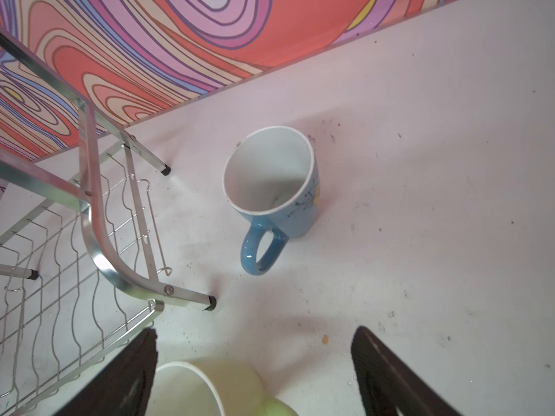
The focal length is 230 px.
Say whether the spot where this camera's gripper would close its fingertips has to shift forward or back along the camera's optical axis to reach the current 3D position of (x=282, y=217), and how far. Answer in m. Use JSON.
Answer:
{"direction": "forward", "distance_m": 0.096}

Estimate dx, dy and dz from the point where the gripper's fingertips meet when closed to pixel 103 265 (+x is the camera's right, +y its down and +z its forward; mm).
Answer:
(-117, -10, 65)

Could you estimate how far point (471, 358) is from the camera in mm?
200

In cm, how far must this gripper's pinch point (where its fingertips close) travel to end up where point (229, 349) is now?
18.4

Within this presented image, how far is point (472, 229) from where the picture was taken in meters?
0.234

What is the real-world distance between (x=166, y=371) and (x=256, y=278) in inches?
4.99

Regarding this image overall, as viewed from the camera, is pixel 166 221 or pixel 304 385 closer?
pixel 304 385

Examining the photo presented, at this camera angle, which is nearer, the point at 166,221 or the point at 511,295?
the point at 511,295

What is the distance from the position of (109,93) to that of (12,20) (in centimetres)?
15.8

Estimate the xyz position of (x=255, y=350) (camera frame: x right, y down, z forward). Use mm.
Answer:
(-24, 138, 240)

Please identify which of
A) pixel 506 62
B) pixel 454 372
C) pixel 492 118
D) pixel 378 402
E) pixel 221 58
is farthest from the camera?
pixel 221 58

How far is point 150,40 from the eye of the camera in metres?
0.375

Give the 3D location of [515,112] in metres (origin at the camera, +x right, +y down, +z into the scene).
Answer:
(0.237, -0.091, 0.266)

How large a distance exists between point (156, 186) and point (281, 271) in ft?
0.858

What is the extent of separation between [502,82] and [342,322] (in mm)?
295

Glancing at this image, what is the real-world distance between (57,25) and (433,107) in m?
0.571

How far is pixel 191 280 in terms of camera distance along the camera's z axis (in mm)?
290

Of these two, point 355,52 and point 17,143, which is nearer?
point 355,52

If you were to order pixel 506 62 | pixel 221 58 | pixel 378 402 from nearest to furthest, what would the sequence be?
pixel 378 402, pixel 506 62, pixel 221 58

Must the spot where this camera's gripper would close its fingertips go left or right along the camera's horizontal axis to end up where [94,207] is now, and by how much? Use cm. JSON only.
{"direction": "left", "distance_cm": 13.6}

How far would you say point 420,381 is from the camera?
69 mm

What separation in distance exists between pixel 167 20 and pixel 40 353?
52.4 centimetres

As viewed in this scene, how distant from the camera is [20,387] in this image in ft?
0.978

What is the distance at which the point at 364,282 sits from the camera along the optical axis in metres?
0.240

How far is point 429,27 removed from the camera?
34.1cm

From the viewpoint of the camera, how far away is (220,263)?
0.288m

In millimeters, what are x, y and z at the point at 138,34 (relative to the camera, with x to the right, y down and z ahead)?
(-237, -275, 367)
